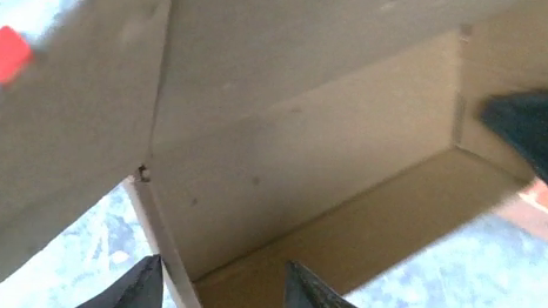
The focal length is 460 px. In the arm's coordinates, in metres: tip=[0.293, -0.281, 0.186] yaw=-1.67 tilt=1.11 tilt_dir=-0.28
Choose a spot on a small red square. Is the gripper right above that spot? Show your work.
Small red square: pixel (1, 53)
Spot straight below the gripper: (187, 280)
Gap right in the picture ≈ -0.100 m
Gap up in the picture ≈ 0.145 m
Picture right, in the arm's axes = (cos(yaw), sin(yaw)) = (cos(-1.67), sin(-1.67)) = (-0.099, -0.995)
Picture up, in the arm's axes = (-sin(yaw), cos(yaw)) = (0.995, -0.099)
Move = gap right × picture right + gap up × picture up = -0.100 × (-0.099, -0.995) + 0.145 × (0.995, -0.099) = (0.154, 0.085) m
Target = tip + move = (0.293, -0.281) + (0.154, 0.085) = (0.447, -0.196) m
Distance to move = √(0.154² + 0.085²) = 0.176 m
Lined up (within 0.02 m)? 0.176 ≥ 0.02, so no
